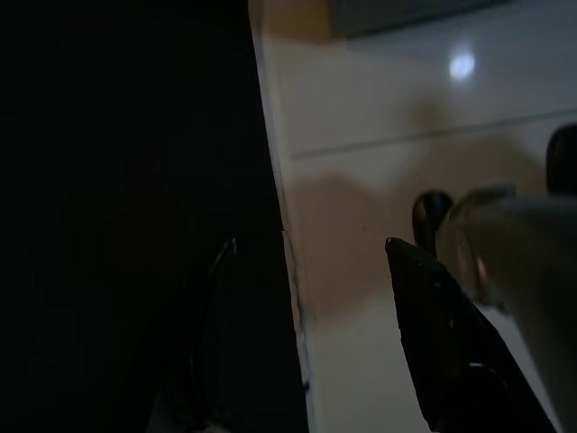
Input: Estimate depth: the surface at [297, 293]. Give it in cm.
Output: Close to 65.1 centimetres.
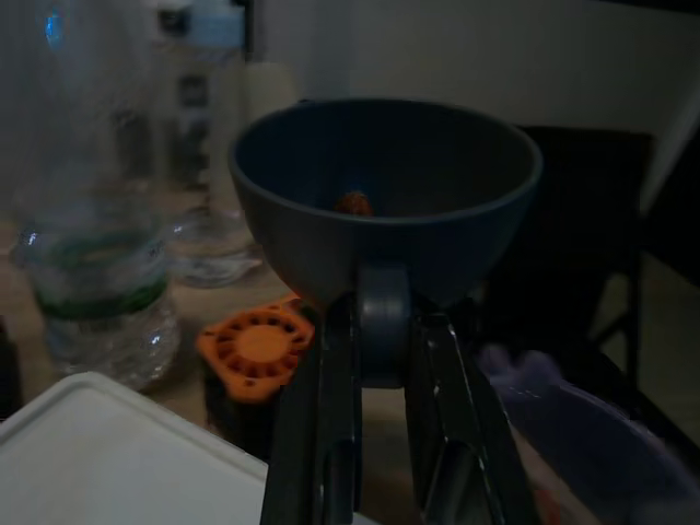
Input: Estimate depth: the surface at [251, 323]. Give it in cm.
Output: Close to 26.5 centimetres.
